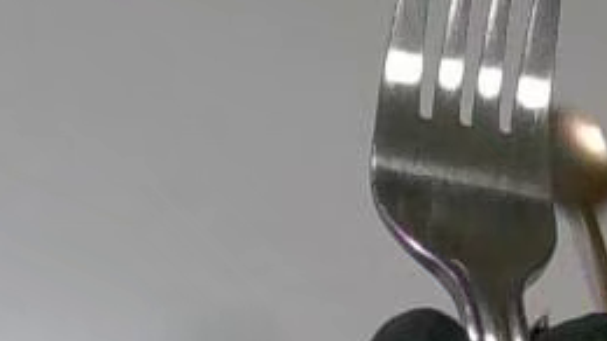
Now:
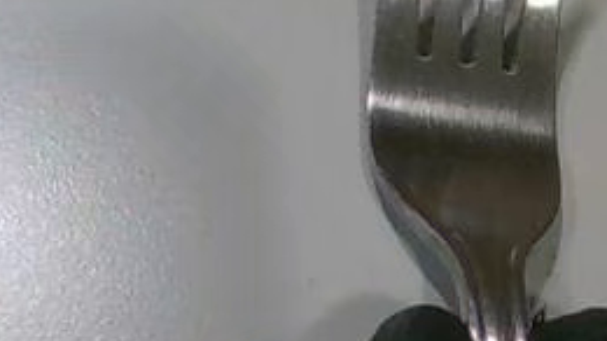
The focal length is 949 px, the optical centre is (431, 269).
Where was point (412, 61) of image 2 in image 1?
moved
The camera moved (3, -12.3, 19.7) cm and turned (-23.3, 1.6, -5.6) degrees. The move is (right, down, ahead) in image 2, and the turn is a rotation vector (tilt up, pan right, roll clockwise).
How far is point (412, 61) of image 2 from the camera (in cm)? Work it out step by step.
Match in image 1: it moved, so can't triangulate
Depth: about 11.0 cm
